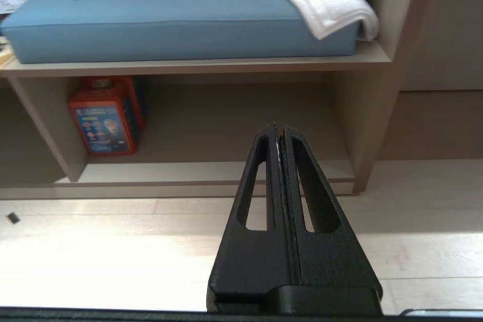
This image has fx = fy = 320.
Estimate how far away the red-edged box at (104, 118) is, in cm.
91.4
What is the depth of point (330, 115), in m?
1.070
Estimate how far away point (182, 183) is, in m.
0.897
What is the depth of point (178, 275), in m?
0.772
